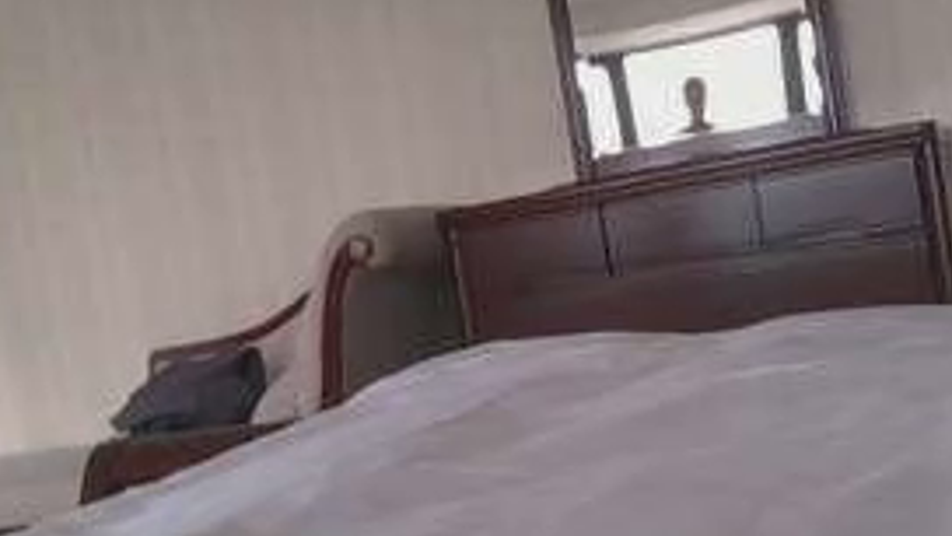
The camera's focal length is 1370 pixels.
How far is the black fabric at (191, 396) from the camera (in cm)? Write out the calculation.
Physical size ~ 38.4 cm
Opposite edges: (121, 412), (265, 380)
Size in the image = sqrt((265 - 121)**2 + (412 - 380)**2) = 148 px
Depth = focal length * physical size / size in the image = 1370 * 38.4 / 148 = 355.5 cm
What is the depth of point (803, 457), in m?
0.680
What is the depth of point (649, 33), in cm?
352.6
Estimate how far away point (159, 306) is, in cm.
415.4
